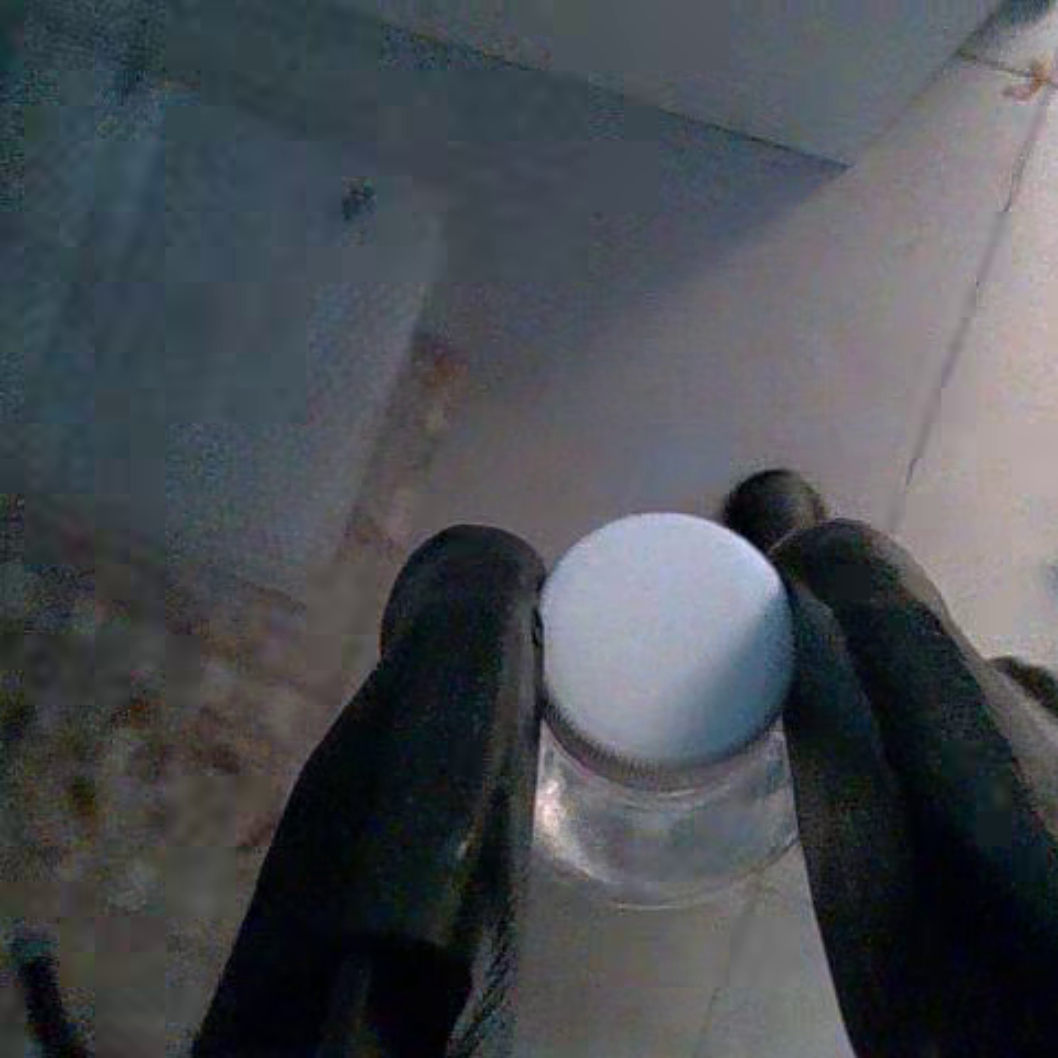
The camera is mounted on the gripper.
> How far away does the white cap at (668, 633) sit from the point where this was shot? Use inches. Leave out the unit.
3.5
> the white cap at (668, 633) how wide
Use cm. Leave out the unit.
2.4
